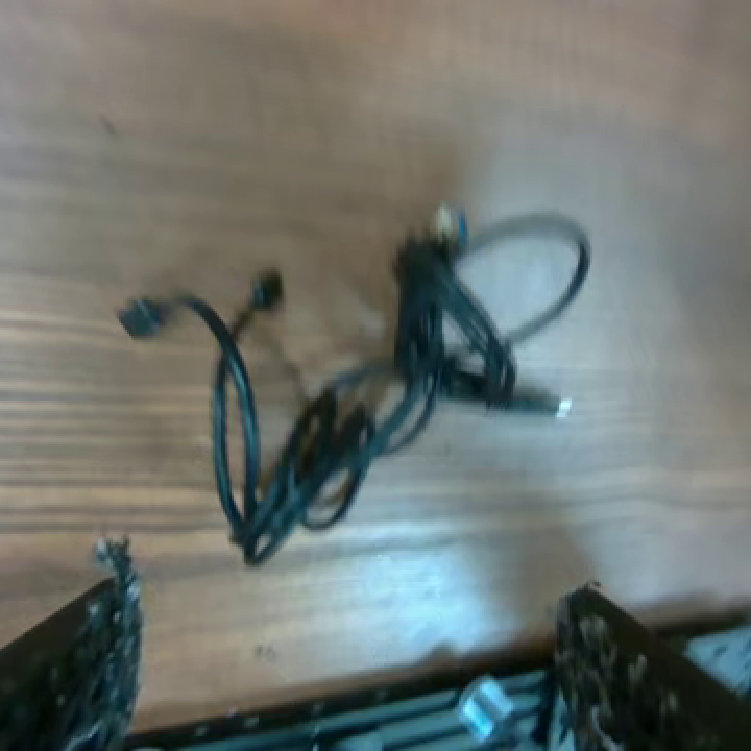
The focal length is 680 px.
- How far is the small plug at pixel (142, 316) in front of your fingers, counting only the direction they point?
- Looks like 8.5in.
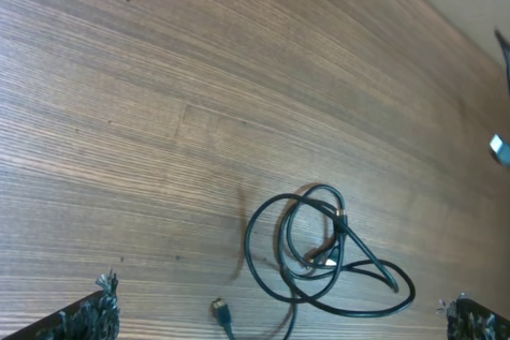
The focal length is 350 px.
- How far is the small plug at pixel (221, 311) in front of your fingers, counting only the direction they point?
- Looks like 8.7in.
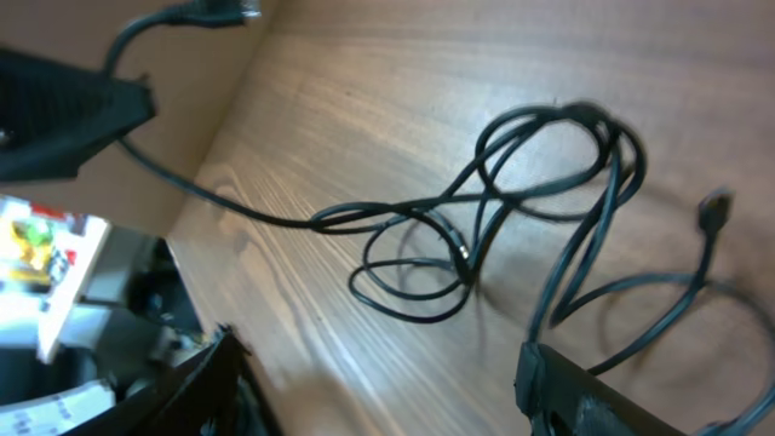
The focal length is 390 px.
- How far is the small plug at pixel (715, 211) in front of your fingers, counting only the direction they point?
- Looks like 6.2in.
